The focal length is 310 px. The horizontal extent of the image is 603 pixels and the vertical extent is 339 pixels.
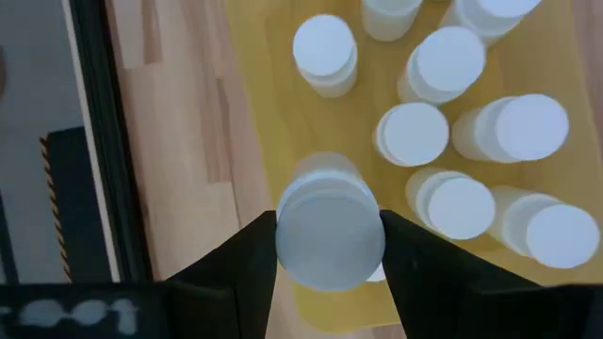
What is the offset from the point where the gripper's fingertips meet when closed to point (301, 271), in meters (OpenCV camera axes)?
(-0.011, 0.013, -0.011)

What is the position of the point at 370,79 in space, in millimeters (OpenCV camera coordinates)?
(53, -74, 242)

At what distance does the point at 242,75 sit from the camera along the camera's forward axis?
0.26m

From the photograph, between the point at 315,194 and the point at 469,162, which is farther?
the point at 469,162

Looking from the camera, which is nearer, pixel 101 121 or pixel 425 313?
pixel 425 313

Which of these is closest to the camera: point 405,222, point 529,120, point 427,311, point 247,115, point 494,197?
point 427,311

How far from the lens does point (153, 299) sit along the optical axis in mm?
36

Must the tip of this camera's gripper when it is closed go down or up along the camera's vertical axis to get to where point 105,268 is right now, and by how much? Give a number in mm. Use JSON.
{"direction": "down", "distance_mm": 73}

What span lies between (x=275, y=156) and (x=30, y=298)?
226 mm

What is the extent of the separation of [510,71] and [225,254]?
0.813 feet

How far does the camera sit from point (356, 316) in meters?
0.19

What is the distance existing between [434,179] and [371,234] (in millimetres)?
111

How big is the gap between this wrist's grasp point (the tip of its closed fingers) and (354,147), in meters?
0.15

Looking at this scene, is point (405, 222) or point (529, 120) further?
point (529, 120)

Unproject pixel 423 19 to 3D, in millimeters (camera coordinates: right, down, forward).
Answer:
(92, -118, 233)

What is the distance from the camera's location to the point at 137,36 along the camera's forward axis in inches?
10.87

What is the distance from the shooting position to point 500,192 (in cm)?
21.4

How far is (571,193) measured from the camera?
18.3 cm

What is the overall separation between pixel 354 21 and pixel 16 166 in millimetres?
1295

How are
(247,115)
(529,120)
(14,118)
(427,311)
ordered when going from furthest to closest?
(14,118) > (247,115) > (529,120) > (427,311)

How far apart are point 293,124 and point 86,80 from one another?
196 mm

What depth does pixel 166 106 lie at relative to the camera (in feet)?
0.90

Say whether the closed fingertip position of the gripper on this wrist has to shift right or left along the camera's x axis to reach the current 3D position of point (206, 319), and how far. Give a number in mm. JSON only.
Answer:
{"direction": "left", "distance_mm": 26}

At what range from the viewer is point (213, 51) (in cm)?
26.4

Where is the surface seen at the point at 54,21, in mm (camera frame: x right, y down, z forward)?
(-792, -482, 958)

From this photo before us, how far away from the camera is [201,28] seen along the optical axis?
264mm

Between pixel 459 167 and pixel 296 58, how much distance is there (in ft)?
0.49
